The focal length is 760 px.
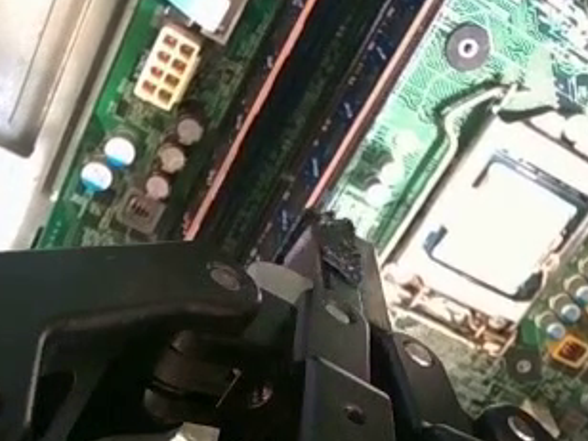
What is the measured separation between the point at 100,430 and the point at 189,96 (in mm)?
117

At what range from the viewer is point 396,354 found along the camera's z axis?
123mm

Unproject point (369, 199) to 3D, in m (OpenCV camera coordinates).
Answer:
(0.022, -0.006, 0.220)

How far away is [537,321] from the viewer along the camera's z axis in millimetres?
237

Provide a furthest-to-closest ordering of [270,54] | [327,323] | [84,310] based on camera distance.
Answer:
[270,54], [327,323], [84,310]

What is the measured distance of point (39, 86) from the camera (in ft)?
0.73

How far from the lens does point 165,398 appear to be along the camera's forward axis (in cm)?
10.6

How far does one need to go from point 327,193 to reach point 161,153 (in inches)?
1.81

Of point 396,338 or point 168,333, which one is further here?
point 396,338

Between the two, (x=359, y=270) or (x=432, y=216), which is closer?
(x=359, y=270)

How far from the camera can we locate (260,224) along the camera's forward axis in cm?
21.2

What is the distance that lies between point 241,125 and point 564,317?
12.1 centimetres

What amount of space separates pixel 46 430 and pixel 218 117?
0.405 feet

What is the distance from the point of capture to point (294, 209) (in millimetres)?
195

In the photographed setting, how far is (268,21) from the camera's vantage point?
199mm

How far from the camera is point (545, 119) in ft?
0.69

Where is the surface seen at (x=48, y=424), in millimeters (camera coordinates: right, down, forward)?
(-30, 25, 91)

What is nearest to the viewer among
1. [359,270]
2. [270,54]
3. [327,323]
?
[327,323]

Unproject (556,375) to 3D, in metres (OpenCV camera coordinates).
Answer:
(0.088, 0.052, 0.248)

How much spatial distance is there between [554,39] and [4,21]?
149mm

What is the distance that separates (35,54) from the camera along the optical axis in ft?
0.72

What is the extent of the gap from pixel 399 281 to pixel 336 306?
0.10 meters

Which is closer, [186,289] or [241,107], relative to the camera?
[186,289]
